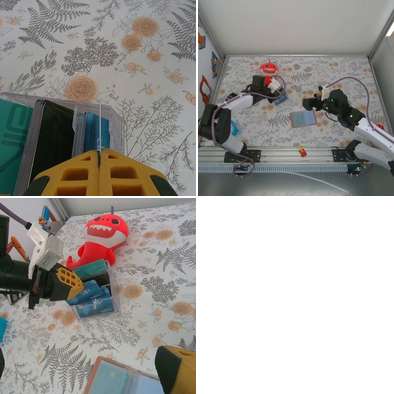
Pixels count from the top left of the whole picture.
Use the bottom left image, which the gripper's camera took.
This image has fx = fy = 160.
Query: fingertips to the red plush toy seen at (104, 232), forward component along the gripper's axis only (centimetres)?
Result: 39.4 cm ahead.
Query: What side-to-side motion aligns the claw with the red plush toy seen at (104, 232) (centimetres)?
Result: 6.9 cm to the right, more or less.
